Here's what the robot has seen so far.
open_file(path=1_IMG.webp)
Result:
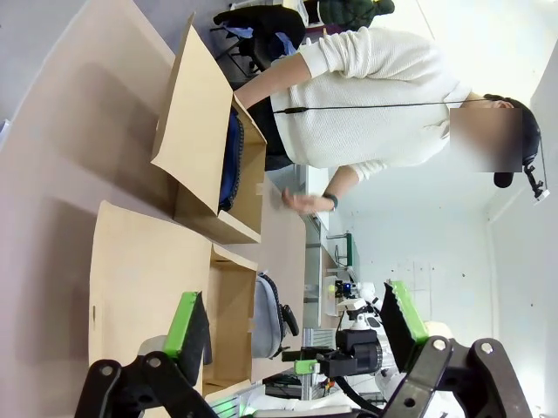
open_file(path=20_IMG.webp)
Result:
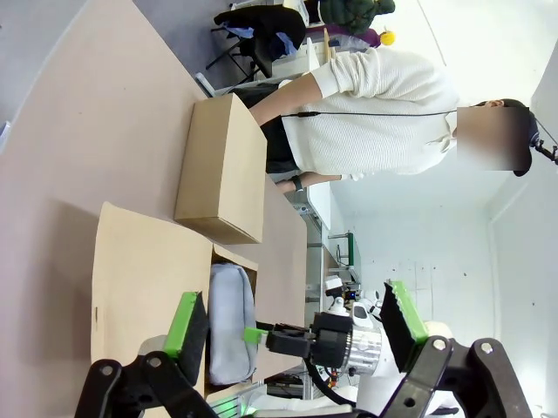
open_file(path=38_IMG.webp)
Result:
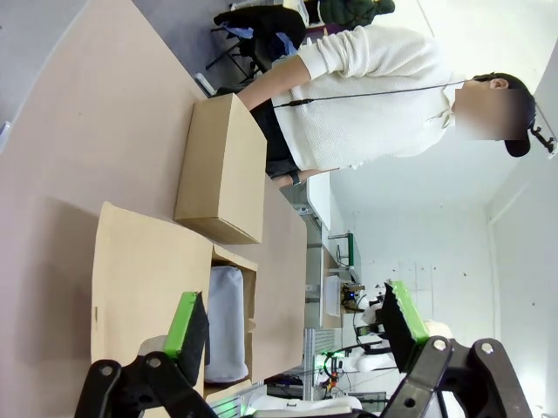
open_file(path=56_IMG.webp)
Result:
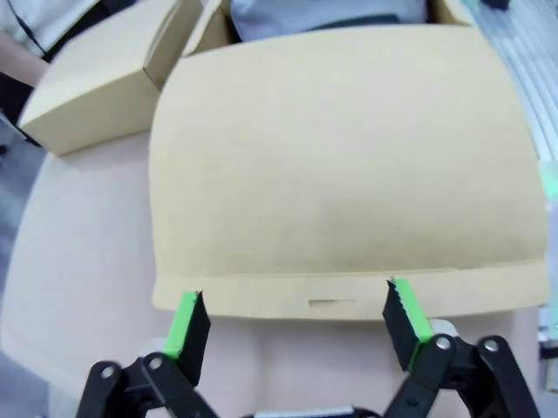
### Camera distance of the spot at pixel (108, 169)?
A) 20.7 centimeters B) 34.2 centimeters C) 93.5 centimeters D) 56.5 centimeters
B

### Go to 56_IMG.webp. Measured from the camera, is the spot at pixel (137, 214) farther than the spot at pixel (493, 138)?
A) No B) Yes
B

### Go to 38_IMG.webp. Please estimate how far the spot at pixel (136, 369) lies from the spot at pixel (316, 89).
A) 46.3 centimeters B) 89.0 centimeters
B

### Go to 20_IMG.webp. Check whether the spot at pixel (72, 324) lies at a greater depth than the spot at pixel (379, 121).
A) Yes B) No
B

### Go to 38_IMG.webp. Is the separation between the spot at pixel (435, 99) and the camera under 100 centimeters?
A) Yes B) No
A

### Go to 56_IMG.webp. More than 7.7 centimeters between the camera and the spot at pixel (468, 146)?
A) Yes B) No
A

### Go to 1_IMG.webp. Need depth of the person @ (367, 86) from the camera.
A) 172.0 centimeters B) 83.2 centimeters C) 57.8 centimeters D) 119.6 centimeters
B

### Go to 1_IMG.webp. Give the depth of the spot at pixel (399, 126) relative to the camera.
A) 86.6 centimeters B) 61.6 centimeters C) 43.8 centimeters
A

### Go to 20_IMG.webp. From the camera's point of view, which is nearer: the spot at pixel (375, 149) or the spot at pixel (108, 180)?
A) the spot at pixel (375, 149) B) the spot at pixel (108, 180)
B

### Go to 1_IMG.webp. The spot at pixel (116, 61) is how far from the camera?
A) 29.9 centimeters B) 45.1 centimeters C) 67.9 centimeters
B

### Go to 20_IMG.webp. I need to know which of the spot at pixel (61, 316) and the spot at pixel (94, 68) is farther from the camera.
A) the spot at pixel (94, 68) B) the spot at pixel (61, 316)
A

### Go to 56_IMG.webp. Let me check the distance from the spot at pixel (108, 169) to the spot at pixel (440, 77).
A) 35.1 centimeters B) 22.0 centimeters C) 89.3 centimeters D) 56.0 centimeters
A

